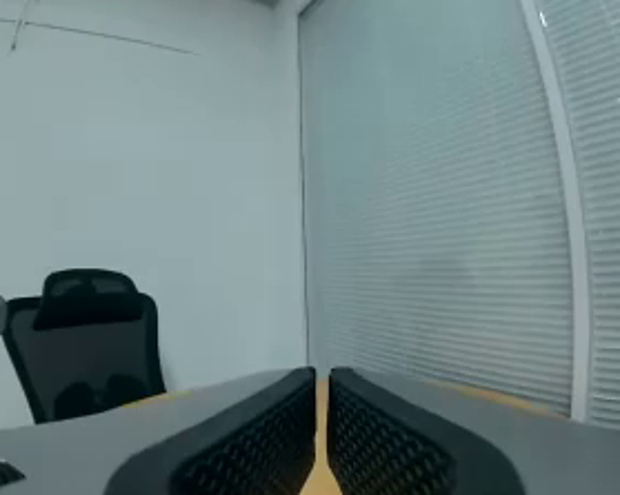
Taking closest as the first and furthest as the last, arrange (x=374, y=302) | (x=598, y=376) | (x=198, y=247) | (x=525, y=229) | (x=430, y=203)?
(x=598, y=376) < (x=525, y=229) < (x=430, y=203) < (x=374, y=302) < (x=198, y=247)

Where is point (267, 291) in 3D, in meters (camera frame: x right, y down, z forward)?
(-0.203, 0.215, 1.618)

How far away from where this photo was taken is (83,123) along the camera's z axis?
1234 millimetres

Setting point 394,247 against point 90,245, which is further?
point 90,245

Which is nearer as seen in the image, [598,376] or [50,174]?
[598,376]

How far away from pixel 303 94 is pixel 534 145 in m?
1.14

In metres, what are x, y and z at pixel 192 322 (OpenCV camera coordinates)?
(-0.512, 0.336, 1.439)

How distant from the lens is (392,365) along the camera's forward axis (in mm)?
1043

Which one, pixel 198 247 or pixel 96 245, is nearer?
pixel 96 245

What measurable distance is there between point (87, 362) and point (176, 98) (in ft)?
3.91

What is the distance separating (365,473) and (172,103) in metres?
1.68

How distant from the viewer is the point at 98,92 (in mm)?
1266

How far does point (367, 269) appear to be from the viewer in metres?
1.14

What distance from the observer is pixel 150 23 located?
138.1cm

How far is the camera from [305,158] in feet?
4.83

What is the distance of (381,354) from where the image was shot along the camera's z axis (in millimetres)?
1086

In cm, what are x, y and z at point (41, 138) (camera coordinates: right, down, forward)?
(-112.6, -40.8, 114.2)

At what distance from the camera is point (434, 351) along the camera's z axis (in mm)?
907

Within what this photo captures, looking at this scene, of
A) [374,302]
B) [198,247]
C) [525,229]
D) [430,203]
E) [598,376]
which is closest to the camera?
[598,376]

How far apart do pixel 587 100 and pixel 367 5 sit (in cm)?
95.6

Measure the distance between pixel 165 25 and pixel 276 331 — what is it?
164.1 cm

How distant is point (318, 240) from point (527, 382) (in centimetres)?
91.7

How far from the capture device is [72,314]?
2.853ft
